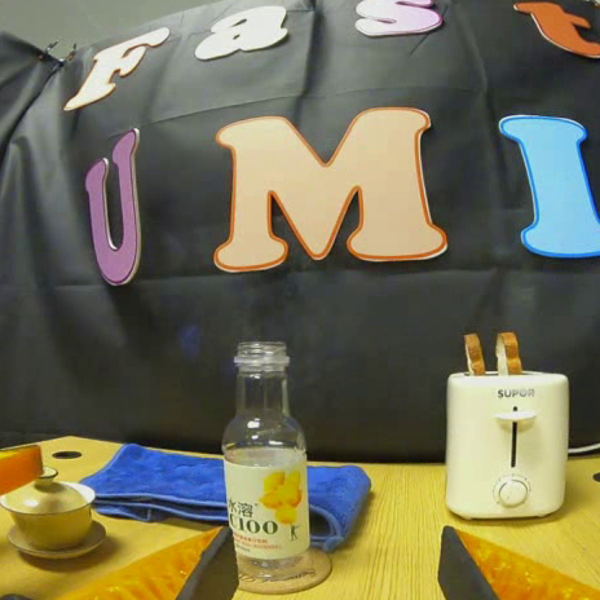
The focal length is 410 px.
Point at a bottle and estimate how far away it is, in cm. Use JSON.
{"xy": [263, 445], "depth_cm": 27.8}
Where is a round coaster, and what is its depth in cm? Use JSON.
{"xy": [314, 574], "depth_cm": 28.4}
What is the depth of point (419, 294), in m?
0.607
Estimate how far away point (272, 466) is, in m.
0.275
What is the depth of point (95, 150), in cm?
72.2
